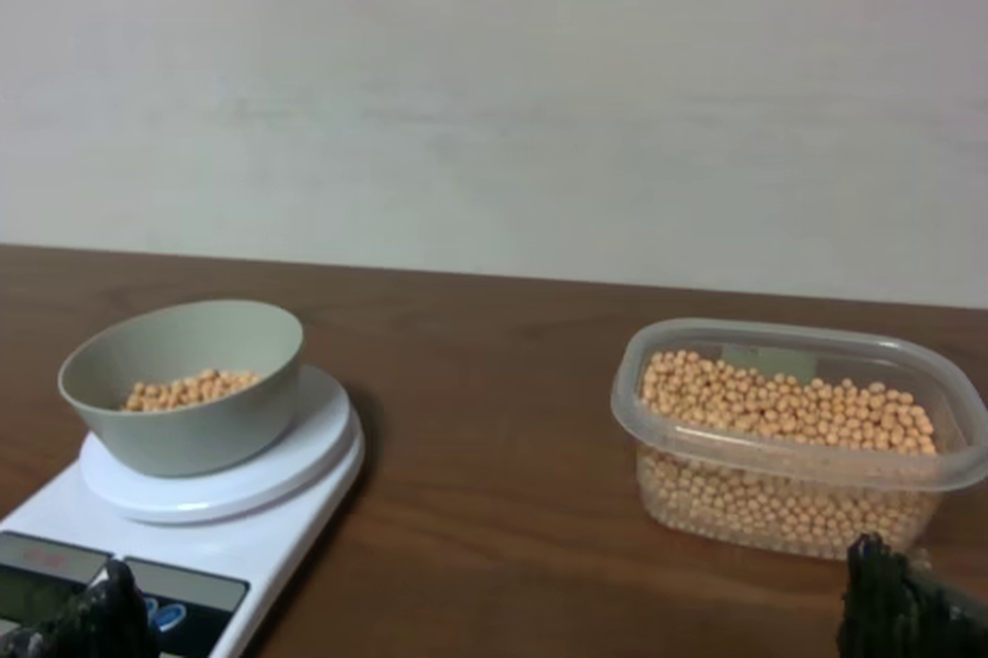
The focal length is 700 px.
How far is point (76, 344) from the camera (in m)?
0.562
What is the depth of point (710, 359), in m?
0.379
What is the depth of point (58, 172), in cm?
71.8
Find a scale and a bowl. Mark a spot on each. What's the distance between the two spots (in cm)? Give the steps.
Scale: pixel (213, 534), depth ≈ 32.7 cm
Bowl: pixel (189, 339), depth ≈ 40.5 cm
Offset in the image plane ≈ 10.6 cm
Depth offset = 40.5 − 32.7 = 7.8 cm
Straight-line distance = √(offset in the image plane² + depth offset²) = √(10.6² + 7.8²) = 13.2 cm
